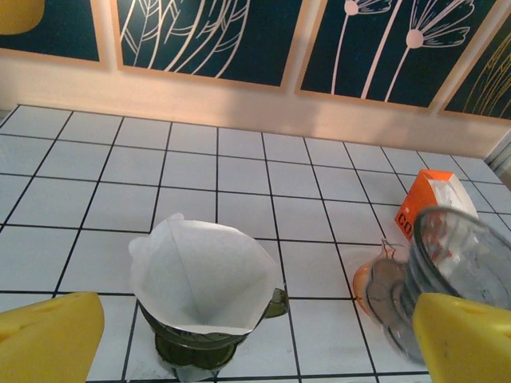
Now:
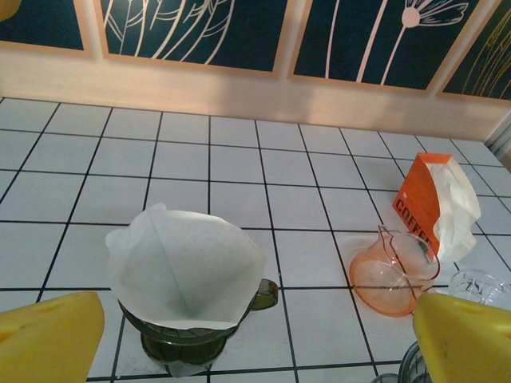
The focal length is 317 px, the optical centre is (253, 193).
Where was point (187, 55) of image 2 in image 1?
[198, 68]
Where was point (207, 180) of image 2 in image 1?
[215, 190]
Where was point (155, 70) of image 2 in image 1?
[167, 82]
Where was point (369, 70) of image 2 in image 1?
[373, 88]
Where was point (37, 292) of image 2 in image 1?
[50, 295]
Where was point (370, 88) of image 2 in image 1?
[374, 104]
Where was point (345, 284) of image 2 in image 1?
[348, 295]
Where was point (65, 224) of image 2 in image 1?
[77, 230]
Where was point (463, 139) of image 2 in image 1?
[464, 156]
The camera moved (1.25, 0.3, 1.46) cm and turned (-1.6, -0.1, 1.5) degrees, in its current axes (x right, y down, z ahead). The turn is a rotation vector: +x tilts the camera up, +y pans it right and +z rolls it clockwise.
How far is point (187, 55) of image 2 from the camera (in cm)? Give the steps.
Match in image 1: (198, 68)
Lens distortion: small
With the camera's turn undone = (198, 68) rotated by (1.6, 0.1, -1.5) degrees = (195, 59)
Disparity in x = 195 - 187 = 8 px, too small to triangulate
Depth by eye ≈ 58.8 cm
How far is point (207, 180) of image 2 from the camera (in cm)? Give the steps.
Match in image 1: (215, 190)
Lens distortion: small
With the camera's turn undone = (215, 190) rotated by (1.6, 0.1, -1.5) degrees = (215, 182)
Disparity in x = 215 - 207 = 8 px, too small to triangulate
Depth by eye ≈ 54.8 cm
